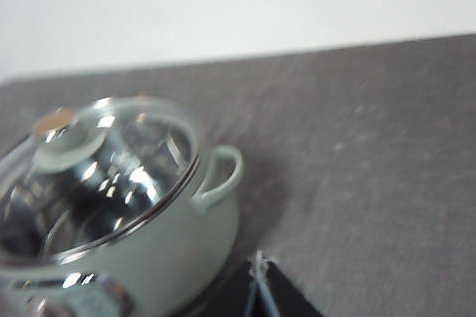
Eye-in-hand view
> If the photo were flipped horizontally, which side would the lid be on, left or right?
right
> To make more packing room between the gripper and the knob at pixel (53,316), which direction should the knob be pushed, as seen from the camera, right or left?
left
